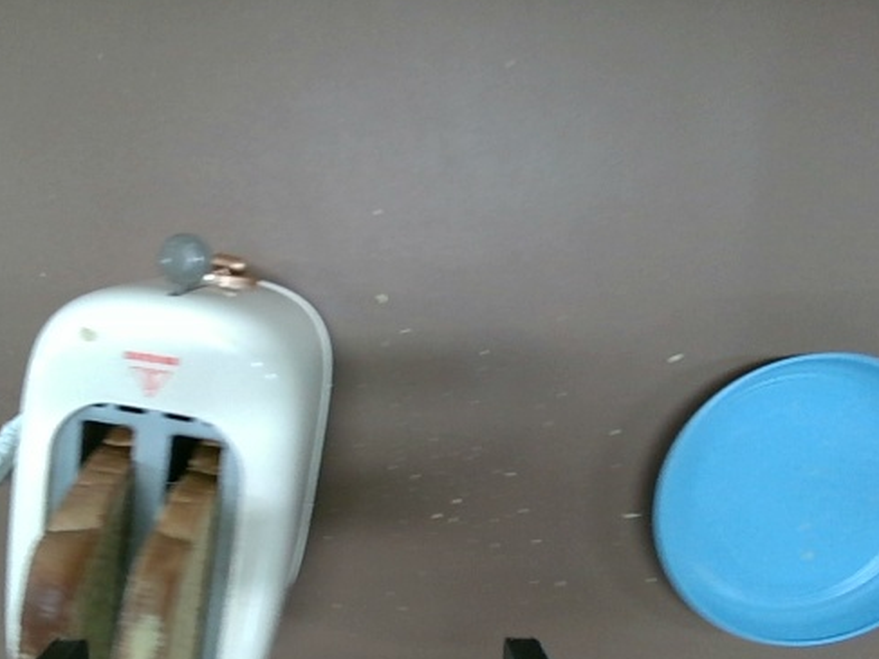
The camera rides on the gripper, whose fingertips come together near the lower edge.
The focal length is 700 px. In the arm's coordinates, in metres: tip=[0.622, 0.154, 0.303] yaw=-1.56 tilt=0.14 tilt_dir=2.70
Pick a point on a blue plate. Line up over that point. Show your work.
Blue plate: pixel (784, 499)
Where the gripper would land: (356, 383)
Offset right in the picture ≈ 0.286 m
Offset up in the picture ≈ -0.080 m
Picture right, in the arm's axes = (cos(yaw), sin(yaw)) = (cos(-1.56), sin(-1.56)) = (0.011, -1.000)
Picture up, in the arm's axes = (-sin(yaw), cos(yaw)) = (1.000, 0.011)
Move = offset right × picture right + offset up × picture up = 0.286 × (0.011, -1.000) + (-0.080) × (1.000, 0.011) = (-0.077, -0.287) m
Goal = tip + move = (0.622, 0.154) + (-0.077, -0.287) = (0.545, -0.133) m
Distance to move = √((-0.077)² + (-0.287)²) = 0.297 m
Lined up before the move (within 0.02 m)? 0.297 ≥ 0.02, so no
